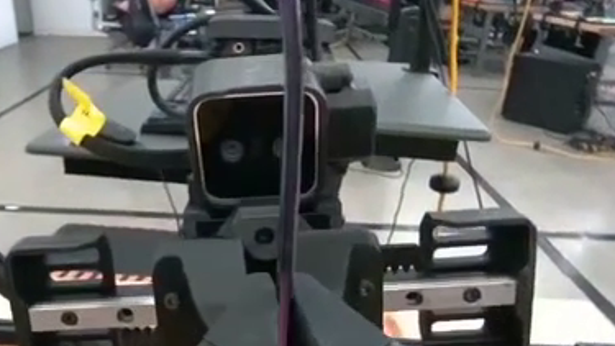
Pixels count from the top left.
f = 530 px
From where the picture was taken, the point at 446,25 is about 1.142 m away.
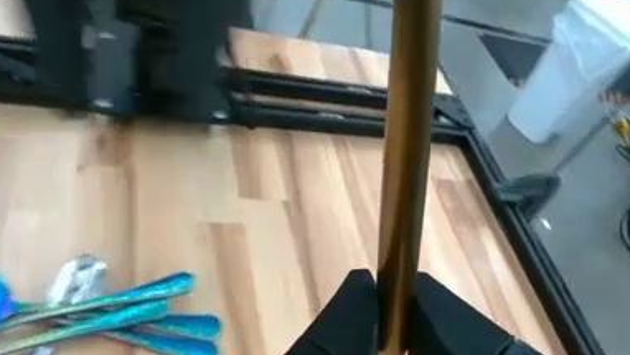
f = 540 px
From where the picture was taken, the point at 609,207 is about 2.223 m away.
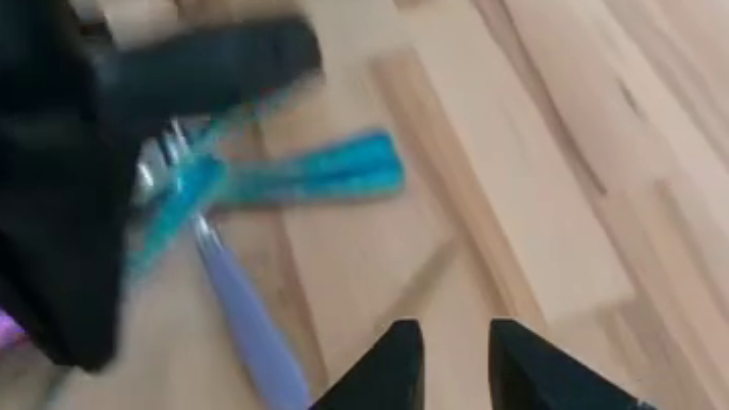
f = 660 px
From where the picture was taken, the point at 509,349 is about 0.091 m away.
